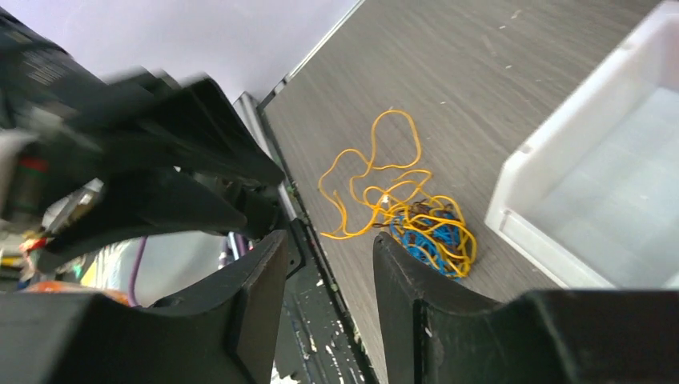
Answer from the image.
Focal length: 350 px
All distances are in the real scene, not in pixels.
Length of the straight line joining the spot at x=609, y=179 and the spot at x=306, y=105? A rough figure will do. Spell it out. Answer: four hundred five millimetres
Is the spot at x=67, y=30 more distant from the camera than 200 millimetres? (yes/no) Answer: yes
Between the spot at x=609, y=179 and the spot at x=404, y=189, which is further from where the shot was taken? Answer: the spot at x=404, y=189
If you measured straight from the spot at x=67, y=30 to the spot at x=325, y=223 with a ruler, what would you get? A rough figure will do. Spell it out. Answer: four hundred eighty-six millimetres
